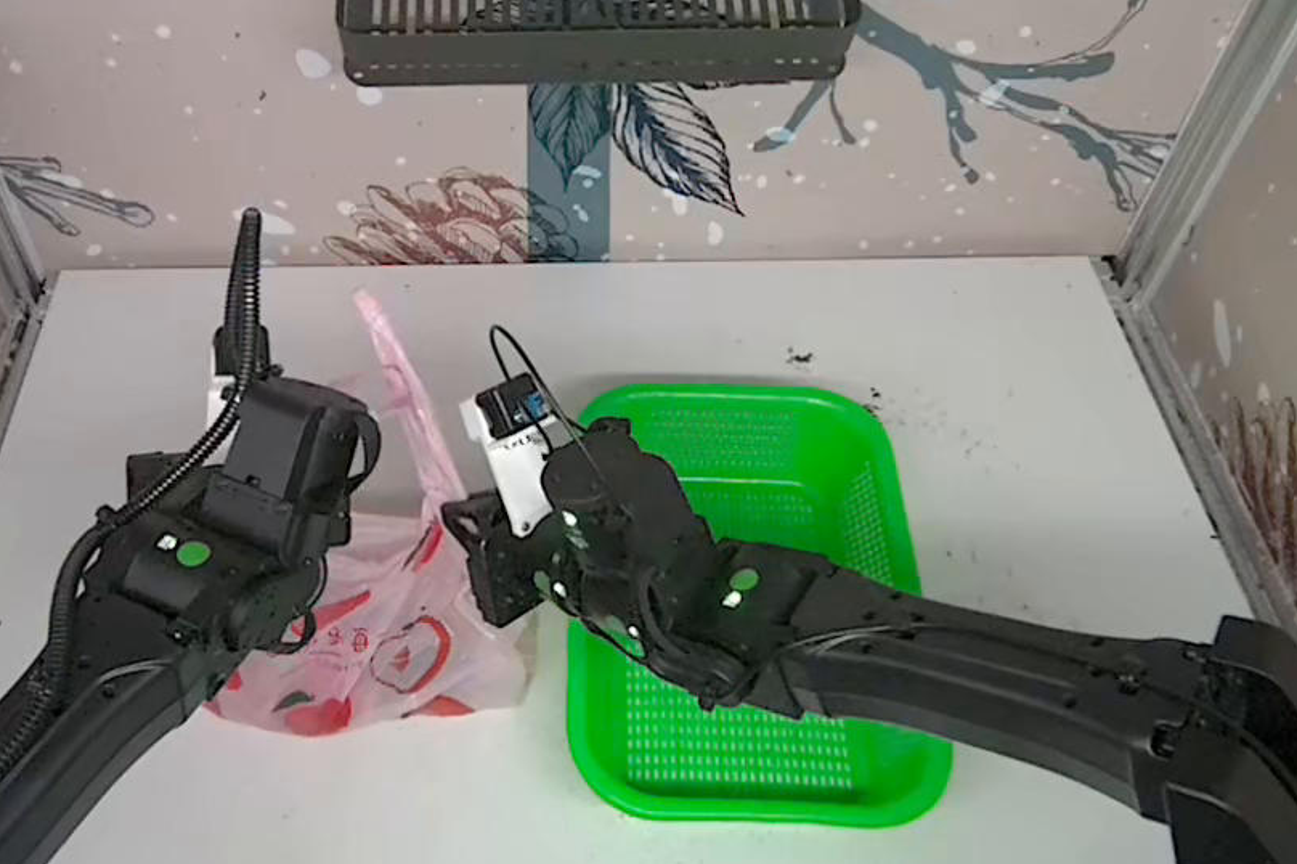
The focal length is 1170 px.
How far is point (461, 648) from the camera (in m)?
0.874
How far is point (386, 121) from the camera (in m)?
1.153
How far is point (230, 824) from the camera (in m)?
0.893
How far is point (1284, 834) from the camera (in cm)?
44.3
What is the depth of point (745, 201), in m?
1.245
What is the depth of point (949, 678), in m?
0.530
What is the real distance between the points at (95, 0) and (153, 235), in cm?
27.7
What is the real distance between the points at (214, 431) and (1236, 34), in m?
0.998
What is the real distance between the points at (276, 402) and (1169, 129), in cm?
99.3
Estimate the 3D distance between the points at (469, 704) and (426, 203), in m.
0.560
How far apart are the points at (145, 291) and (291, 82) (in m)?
0.307
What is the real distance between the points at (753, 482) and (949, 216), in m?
0.406
